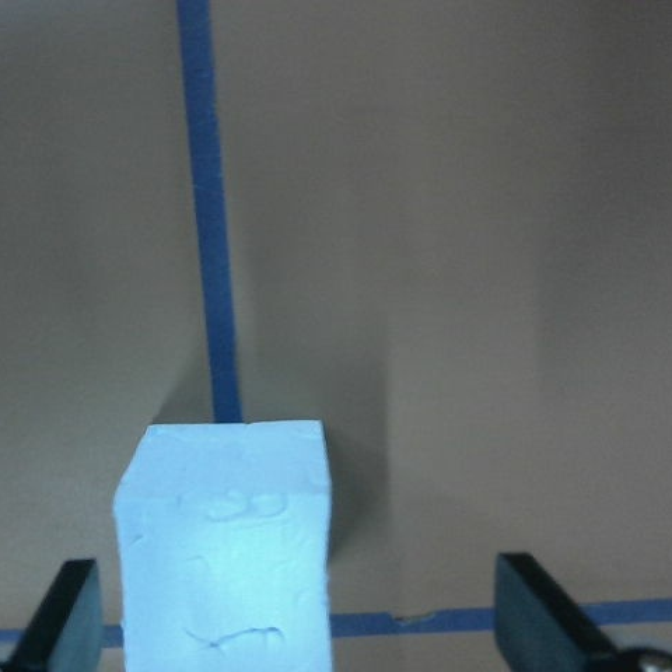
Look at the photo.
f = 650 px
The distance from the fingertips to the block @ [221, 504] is 1.0 in.
